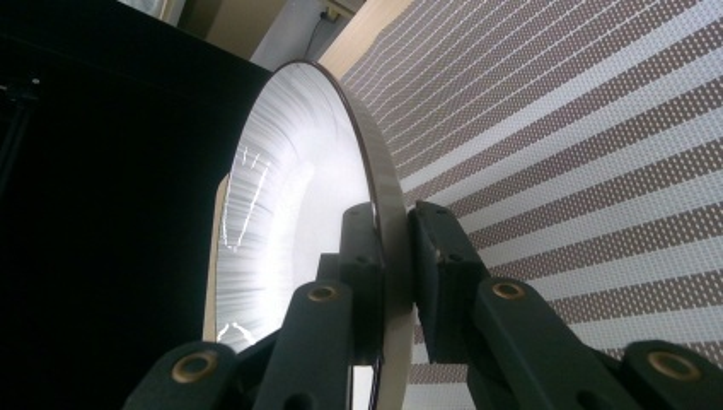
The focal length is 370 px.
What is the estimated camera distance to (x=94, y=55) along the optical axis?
1190 mm

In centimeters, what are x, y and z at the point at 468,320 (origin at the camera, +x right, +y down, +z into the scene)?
(2.2, 2.4, 7.6)

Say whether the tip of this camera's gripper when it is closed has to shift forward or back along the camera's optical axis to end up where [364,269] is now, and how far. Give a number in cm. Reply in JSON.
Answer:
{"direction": "back", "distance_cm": 3.6}

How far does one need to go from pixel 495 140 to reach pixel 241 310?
186 millimetres

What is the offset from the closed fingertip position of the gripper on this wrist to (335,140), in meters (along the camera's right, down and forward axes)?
(-0.021, -0.037, 0.065)

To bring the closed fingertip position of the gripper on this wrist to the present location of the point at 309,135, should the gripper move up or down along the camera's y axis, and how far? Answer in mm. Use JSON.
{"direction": "up", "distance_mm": 42}

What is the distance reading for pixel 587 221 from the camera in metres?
0.170

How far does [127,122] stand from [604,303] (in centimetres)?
152.4

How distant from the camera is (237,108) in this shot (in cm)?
139.8

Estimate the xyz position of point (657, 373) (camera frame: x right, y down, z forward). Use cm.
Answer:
(4.1, 2.3, 5.1)

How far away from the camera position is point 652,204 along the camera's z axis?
151mm

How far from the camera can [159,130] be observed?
4.443 ft

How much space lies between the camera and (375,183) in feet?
0.303

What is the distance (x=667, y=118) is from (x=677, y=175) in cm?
2.5

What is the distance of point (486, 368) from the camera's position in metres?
0.067

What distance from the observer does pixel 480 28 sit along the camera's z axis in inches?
9.60

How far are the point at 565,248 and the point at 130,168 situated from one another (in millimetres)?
1490

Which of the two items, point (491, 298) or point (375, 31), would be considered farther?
point (375, 31)

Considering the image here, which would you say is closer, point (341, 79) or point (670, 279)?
point (670, 279)

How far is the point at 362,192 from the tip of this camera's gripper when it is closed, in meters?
0.054

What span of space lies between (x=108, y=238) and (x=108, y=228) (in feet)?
0.116

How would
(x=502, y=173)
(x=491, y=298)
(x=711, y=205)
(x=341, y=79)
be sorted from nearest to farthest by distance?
(x=491, y=298), (x=711, y=205), (x=502, y=173), (x=341, y=79)

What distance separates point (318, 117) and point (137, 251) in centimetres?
138.0

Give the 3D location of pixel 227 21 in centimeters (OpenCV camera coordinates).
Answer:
(-54.3, -74.7, 150.3)

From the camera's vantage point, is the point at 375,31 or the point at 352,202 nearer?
the point at 352,202

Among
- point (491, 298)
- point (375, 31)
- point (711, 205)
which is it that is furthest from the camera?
point (375, 31)

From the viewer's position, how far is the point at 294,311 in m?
0.065
